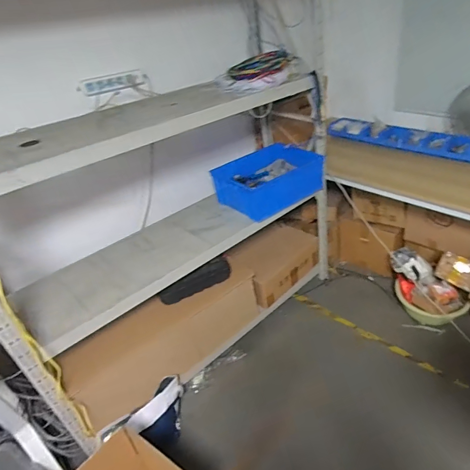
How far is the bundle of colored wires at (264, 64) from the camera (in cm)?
156.4
